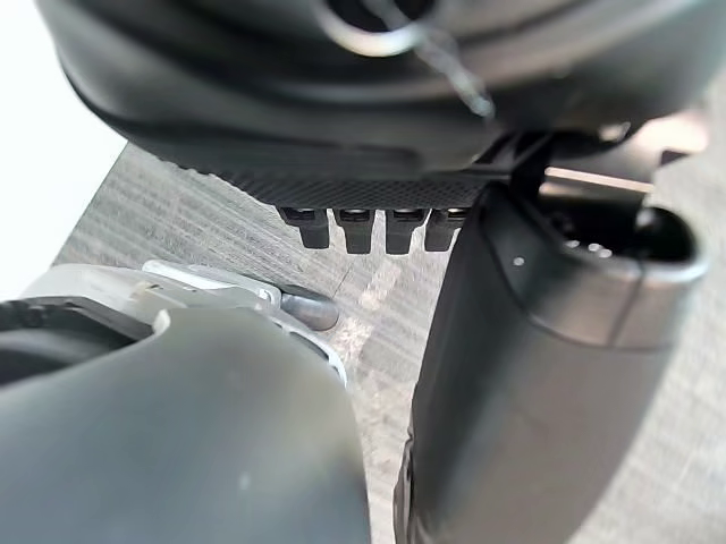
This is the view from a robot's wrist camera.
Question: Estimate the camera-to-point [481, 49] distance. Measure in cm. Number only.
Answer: 3.8

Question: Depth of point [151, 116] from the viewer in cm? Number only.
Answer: 4.7

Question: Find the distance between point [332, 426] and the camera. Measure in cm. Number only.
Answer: 8.3

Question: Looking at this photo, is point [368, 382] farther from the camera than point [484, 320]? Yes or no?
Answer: Yes

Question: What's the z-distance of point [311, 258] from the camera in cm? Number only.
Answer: 59.1

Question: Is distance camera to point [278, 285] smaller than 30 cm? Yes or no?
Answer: No

